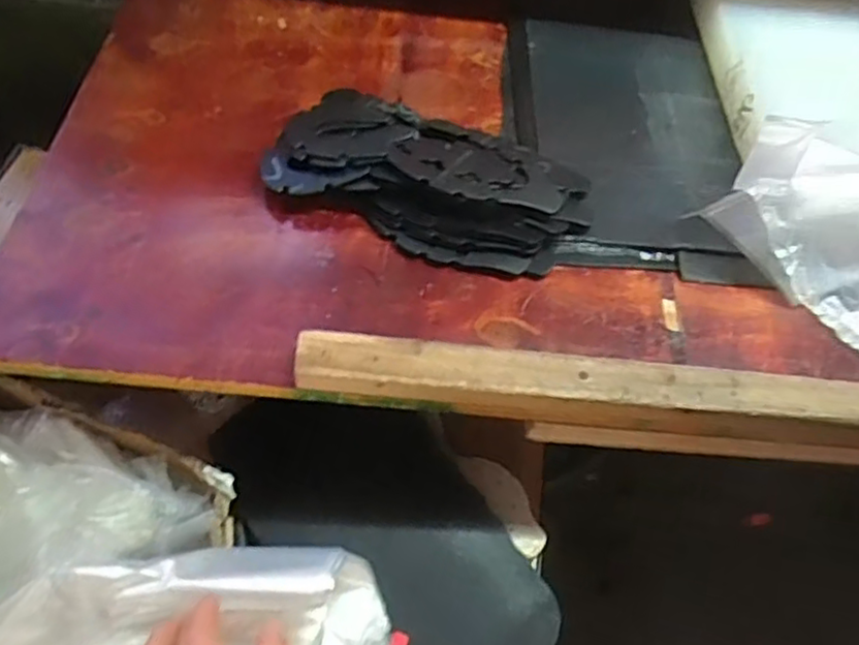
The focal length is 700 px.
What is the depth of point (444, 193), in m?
0.539
